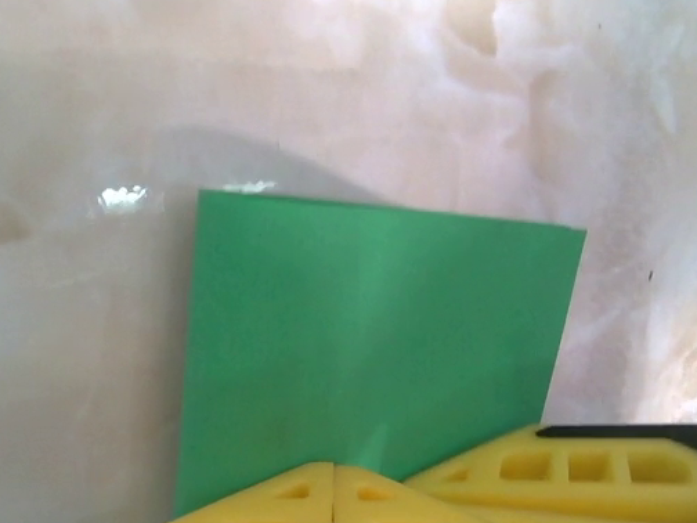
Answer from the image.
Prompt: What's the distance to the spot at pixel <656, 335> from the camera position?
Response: 0.163 m.

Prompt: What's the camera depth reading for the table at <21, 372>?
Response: 0.070 m.

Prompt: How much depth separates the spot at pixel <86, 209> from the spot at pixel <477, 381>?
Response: 0.045 m.

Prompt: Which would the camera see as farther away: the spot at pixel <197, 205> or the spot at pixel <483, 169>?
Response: The spot at pixel <483, 169>.

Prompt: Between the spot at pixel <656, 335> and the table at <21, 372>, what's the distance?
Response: 0.164 m.

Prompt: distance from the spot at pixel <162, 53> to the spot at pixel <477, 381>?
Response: 0.087 m.

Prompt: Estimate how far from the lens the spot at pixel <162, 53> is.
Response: 0.074 m.

